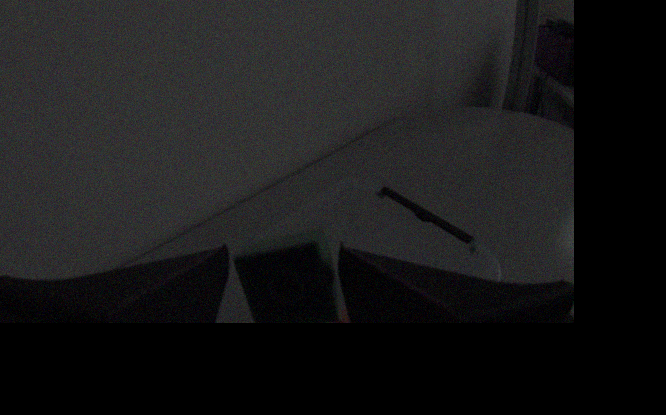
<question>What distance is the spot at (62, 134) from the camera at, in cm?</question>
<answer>Approx. 35.2 cm.</answer>
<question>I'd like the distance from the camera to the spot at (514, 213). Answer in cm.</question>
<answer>Approx. 45.2 cm.</answer>
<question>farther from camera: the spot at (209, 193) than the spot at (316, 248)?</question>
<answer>Yep.</answer>
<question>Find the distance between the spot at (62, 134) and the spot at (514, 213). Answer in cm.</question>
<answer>Approx. 74.5 cm.</answer>
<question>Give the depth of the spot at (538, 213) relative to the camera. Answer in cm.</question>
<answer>Approx. 43.6 cm.</answer>
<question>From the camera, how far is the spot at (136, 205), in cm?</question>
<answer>Approx. 46.8 cm.</answer>
